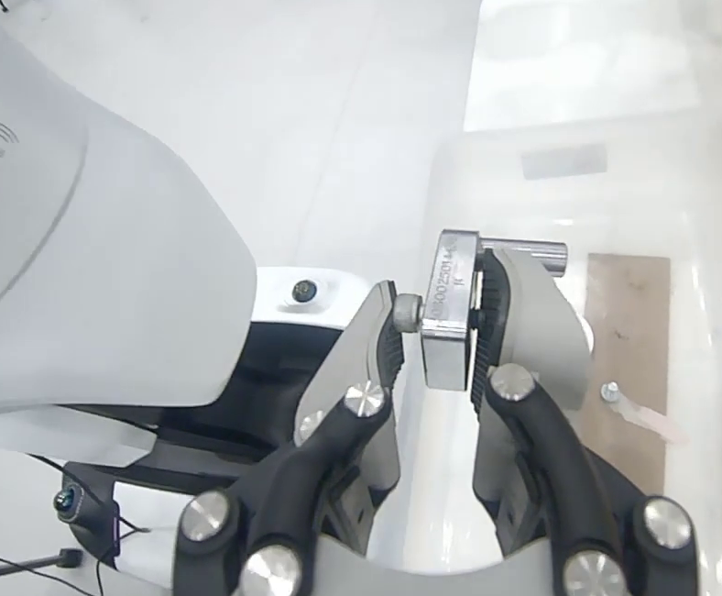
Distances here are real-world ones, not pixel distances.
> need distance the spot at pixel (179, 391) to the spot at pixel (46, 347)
approximately 105 millimetres
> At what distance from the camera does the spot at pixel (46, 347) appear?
approximately 253 millimetres
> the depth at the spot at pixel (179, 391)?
approximately 341 millimetres
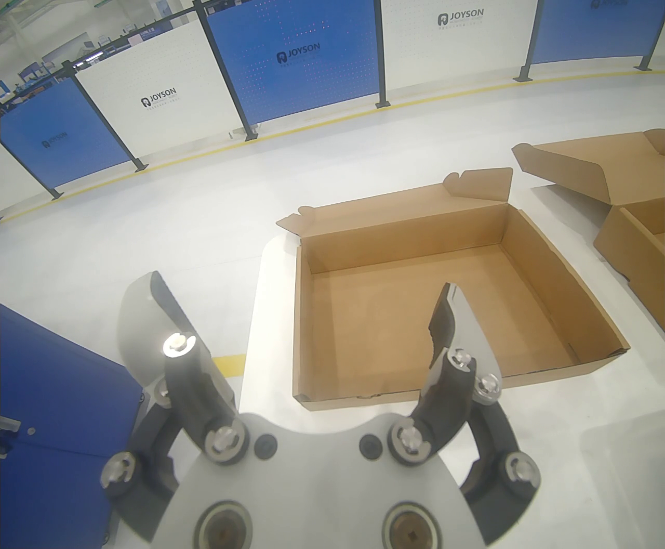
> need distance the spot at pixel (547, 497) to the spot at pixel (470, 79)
approximately 3600 millimetres
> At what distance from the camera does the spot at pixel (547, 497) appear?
approximately 196 millimetres
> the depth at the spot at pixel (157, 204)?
approximately 2308 millimetres
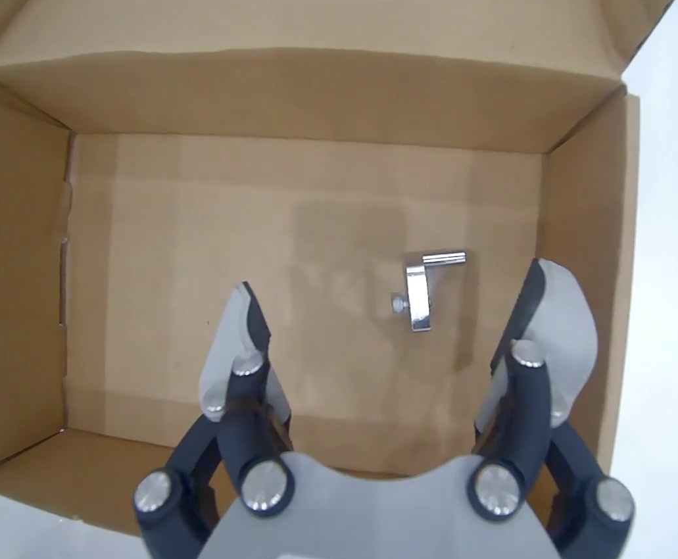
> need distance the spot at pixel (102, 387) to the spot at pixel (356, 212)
approximately 203 millimetres
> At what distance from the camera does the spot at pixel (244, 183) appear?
approximately 199 millimetres
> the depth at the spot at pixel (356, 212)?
approximately 189 millimetres
